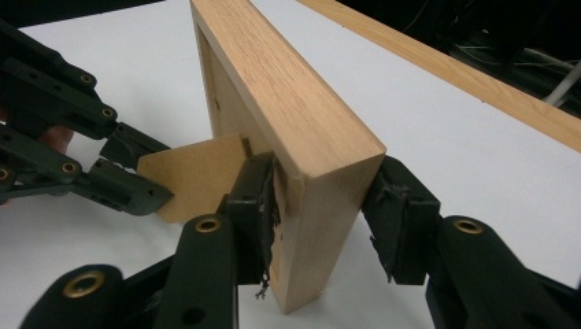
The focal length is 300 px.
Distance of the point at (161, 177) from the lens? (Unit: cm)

The camera is separated from the point at (161, 177) by 15.5 cm.

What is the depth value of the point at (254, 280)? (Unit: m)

From the lens, the point at (254, 280) is about 0.076 m away.

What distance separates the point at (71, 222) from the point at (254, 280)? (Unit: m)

A straight line from the point at (71, 222) to the point at (254, 280) would be 0.175 m long.

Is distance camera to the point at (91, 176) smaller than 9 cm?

No.

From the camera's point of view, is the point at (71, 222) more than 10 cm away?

Yes.

